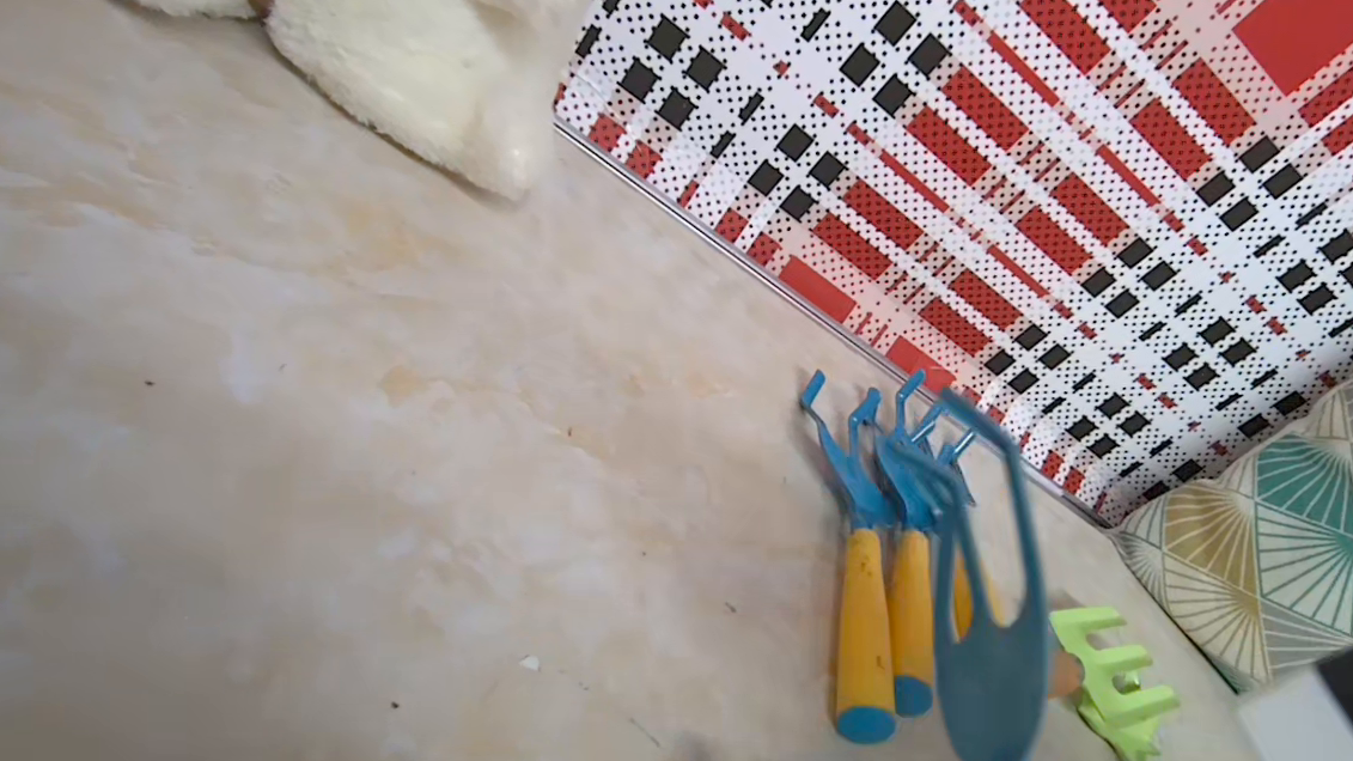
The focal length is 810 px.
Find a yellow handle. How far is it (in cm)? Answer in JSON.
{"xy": [860, 674], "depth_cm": 34.5}
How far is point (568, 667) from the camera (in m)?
0.280
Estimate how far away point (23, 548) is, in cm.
20.0
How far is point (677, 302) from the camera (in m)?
0.470
